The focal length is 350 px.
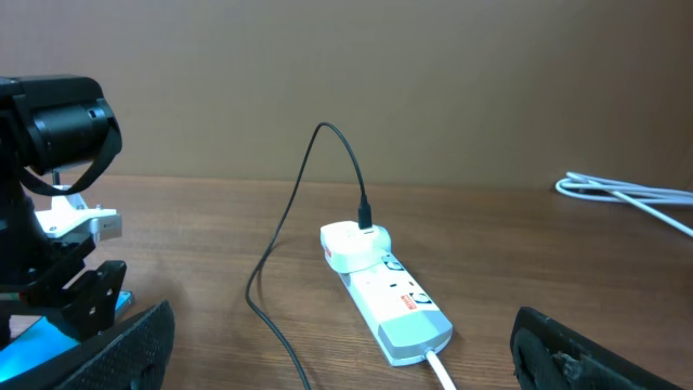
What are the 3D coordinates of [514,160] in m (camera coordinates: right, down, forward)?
(0.297, -0.057, 0.606)

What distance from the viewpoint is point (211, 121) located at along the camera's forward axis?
24.72 inches

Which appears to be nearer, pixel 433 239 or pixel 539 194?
pixel 433 239

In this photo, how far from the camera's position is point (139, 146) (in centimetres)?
66.4

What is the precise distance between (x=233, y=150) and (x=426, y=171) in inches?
13.96

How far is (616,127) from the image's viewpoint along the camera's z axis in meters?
0.56

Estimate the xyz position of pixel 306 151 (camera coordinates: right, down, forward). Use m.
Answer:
(-0.064, -0.076, 0.629)

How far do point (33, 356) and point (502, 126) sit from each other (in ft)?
2.13

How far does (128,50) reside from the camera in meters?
0.59

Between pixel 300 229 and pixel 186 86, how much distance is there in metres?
0.33

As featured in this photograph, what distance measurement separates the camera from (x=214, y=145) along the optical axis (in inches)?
25.51

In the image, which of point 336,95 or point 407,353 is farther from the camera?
point 336,95

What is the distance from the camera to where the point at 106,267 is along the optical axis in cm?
29.9

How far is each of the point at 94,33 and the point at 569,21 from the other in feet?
2.44

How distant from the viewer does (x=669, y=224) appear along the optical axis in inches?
19.95

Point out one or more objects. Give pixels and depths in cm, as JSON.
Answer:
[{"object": "socket", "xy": [391, 303], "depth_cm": 32.8}]

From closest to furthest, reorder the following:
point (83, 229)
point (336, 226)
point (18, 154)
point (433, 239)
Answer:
point (18, 154) → point (83, 229) → point (336, 226) → point (433, 239)

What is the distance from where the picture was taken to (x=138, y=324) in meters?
0.08
